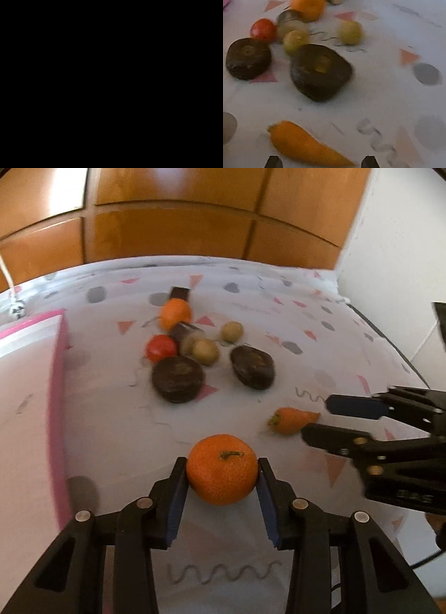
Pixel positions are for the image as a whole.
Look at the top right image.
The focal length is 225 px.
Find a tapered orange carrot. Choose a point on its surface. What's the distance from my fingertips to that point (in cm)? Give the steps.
Where the fingertips would meet: at (323, 163), depth ≈ 12.9 cm
Tapered orange carrot: at (308, 145), depth ≈ 14.0 cm
Forward = object depth - fingertip depth = 14.0 - 12.9 = 1.1 cm
Right of the fingertips ≈ -0.9 cm
Down from the fingertips ≈ -0.9 cm
Total distance = √(forward² + right² + down²) = √(1.1² + (-0.9)² + (-0.9)²) = 1.7 cm
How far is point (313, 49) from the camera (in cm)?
18.1
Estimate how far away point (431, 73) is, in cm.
19.2
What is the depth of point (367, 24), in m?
0.242
